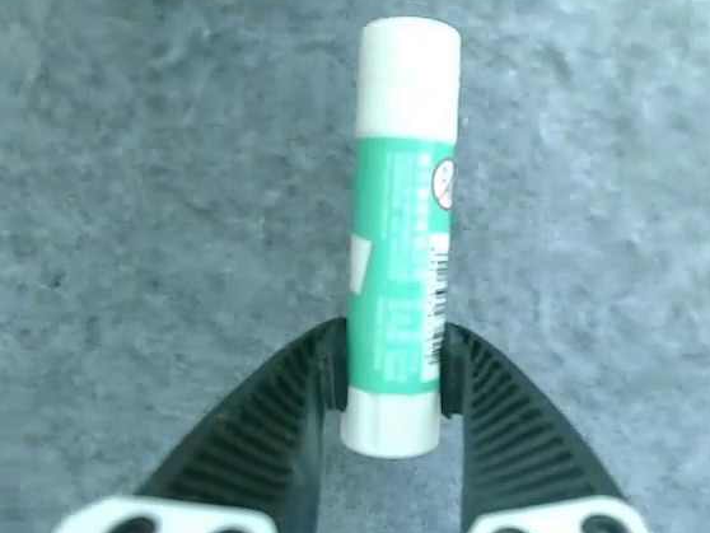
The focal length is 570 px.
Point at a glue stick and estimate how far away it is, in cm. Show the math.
Location: (409, 55)
Opposite edges: (390, 456), (411, 17)
Apparent span = √((411 - 390)² + (456 - 17)²) = 440 px
Actual span ≈ 8.8 cm
Distance from the camera = focal length × actual span / apparent span = 570 × 8.8 / 440 = 11.4 cm
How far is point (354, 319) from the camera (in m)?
0.120
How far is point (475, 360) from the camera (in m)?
0.113
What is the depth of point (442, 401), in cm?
12.3
